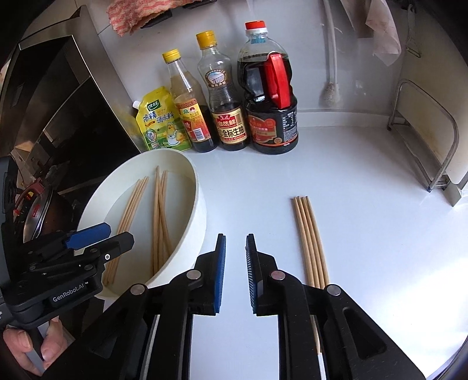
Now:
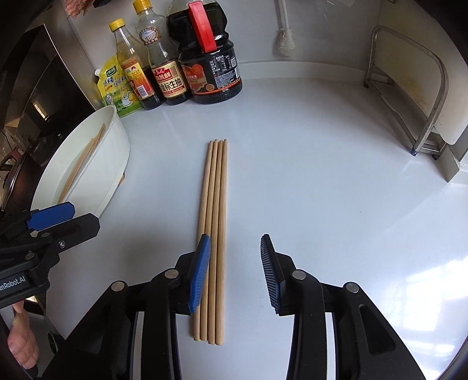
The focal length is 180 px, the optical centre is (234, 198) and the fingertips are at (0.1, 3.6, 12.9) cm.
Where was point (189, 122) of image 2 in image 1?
[250, 170]
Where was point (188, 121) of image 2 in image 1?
[248, 168]
